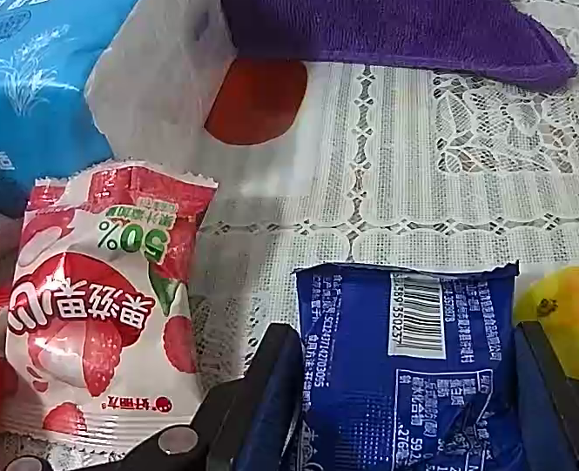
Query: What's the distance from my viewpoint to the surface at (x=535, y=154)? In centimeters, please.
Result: 15.1 centimeters
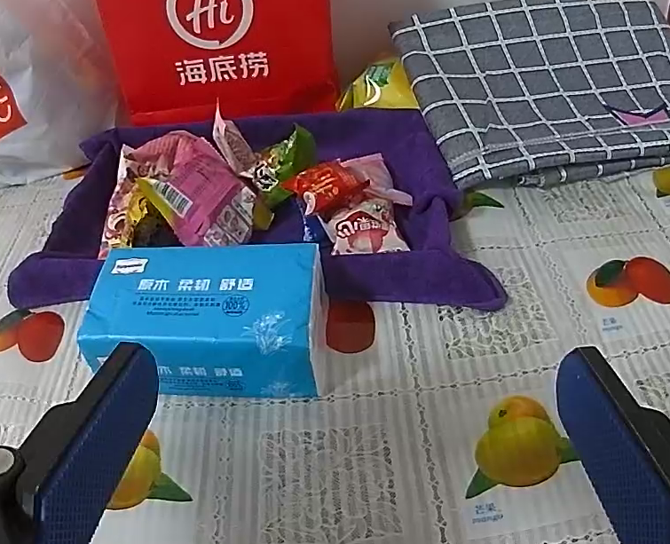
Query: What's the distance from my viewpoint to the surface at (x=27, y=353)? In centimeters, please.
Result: 38.2 centimeters
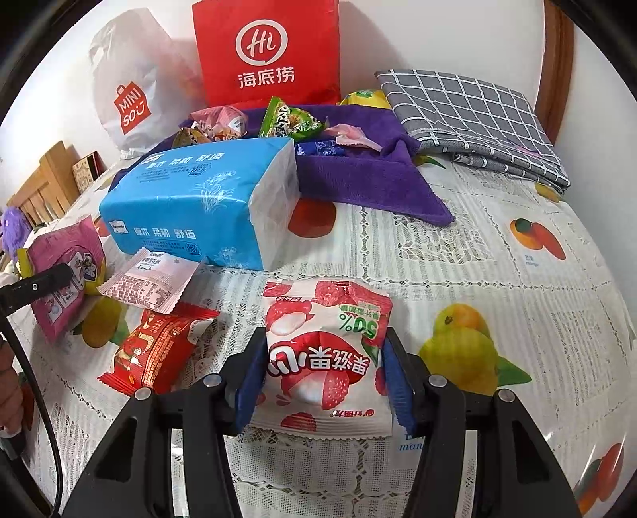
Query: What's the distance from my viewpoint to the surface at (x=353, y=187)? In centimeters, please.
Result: 18.8 centimeters
